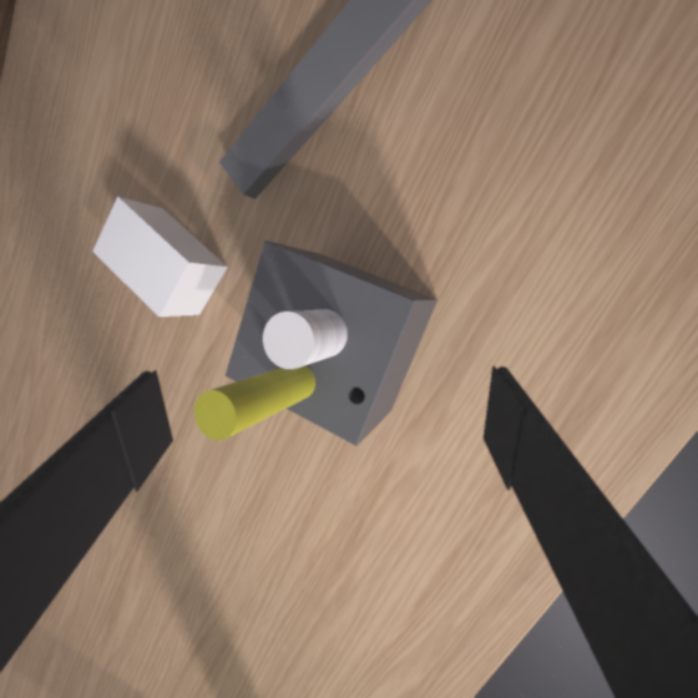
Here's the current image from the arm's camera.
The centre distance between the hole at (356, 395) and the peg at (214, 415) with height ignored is 3.2 centimetres.
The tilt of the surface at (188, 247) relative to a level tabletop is 90°.
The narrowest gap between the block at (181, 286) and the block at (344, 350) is 6.6 centimetres.
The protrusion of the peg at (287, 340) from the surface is 3.7 centimetres.
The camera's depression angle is 68°.
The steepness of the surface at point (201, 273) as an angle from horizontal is 90°.
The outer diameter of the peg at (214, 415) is 1.9 centimetres.
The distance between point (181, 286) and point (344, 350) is 13.6 centimetres.
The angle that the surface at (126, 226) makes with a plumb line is 90°.
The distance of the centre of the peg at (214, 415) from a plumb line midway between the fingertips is 5.4 centimetres.
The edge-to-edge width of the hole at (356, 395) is 0.9 centimetres.
